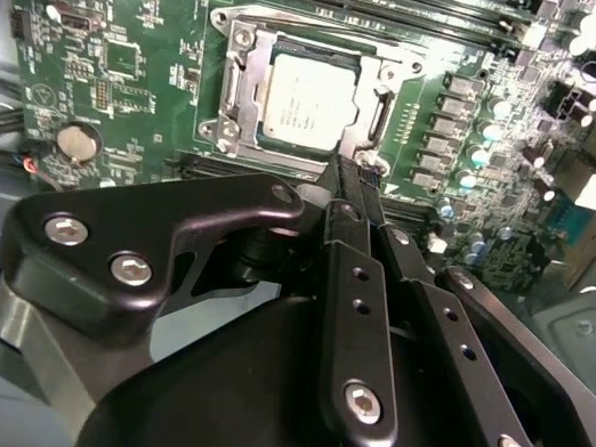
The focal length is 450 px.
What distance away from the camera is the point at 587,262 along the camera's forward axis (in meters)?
0.231

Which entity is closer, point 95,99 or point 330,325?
point 330,325

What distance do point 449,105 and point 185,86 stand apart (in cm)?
13.0

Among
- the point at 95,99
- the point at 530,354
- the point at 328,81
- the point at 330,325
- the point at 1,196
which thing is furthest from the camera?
the point at 1,196

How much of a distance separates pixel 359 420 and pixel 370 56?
178 millimetres

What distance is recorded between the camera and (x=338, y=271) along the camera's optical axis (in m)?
0.091

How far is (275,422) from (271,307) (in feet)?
0.081

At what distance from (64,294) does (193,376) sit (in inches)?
0.91

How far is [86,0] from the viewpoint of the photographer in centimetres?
20.5

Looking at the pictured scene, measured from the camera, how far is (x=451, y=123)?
8.59 inches

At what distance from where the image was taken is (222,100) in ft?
0.728

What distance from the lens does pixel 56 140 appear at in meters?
0.246

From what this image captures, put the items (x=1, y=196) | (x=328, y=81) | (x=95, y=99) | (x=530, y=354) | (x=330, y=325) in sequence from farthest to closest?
(x=1, y=196), (x=95, y=99), (x=328, y=81), (x=530, y=354), (x=330, y=325)

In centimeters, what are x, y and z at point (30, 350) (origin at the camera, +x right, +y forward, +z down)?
(-4.3, 7.4, 2.0)

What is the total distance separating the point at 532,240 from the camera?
0.845ft

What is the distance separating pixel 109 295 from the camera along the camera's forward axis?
0.067 metres

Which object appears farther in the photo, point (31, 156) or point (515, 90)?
point (31, 156)

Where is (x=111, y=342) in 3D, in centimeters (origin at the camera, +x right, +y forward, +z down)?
(-2.9, 7.1, 1.8)

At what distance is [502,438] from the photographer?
0.220ft

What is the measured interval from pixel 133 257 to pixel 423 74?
0.180 meters

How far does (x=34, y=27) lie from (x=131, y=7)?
1.96 inches

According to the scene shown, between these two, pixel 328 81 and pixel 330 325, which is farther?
pixel 328 81

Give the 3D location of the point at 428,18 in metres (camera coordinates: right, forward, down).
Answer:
(0.059, 0.197, -0.092)
